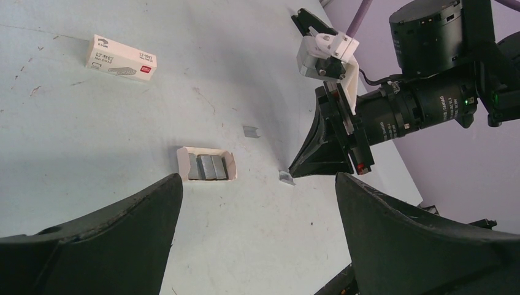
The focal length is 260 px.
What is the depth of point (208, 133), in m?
0.301
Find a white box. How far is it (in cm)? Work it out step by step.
Location: (114, 58)
Edge pixels: (117, 75), (125, 46)
Size in pixels = sqrt((125 - 117)^2 + (75 - 46)^2) = 30 px
True size: about 2.9 cm
Depth = focal length * true size / size in pixels = 260 * 2.9 / 30 = 25.1 cm
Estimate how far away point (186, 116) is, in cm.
29.0
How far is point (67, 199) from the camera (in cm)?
18.7
